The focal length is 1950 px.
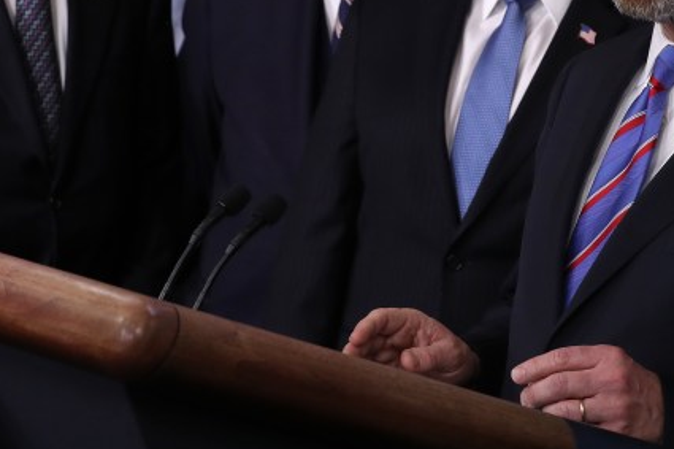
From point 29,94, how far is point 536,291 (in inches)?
58.3

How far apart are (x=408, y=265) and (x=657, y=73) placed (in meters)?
0.81

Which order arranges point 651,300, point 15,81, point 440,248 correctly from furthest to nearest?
point 15,81 → point 440,248 → point 651,300

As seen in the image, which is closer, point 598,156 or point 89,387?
point 89,387

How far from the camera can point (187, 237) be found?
3630mm

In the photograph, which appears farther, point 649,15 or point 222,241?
point 222,241

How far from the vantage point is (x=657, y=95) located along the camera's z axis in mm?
2190

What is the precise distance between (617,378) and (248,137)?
1840mm

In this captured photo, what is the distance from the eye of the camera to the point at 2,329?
1.41m

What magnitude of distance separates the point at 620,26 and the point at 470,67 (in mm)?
245

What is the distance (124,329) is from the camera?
128cm

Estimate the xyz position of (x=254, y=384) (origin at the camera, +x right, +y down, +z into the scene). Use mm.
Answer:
(-56, 109, 1339)

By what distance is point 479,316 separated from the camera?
284 cm

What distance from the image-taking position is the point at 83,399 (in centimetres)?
140

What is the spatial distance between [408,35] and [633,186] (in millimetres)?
974

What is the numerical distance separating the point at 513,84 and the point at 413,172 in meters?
0.21

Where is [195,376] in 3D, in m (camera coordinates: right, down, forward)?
(-0.09, 0.10, 1.31)

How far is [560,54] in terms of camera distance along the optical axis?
295cm

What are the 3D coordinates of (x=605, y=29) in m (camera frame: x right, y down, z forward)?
(0.42, -0.30, 3.02)

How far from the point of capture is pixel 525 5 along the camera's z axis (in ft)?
10.1

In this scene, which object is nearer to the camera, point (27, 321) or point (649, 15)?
point (27, 321)

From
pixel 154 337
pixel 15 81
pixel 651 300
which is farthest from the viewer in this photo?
pixel 15 81

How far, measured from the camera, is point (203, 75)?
3.69 metres
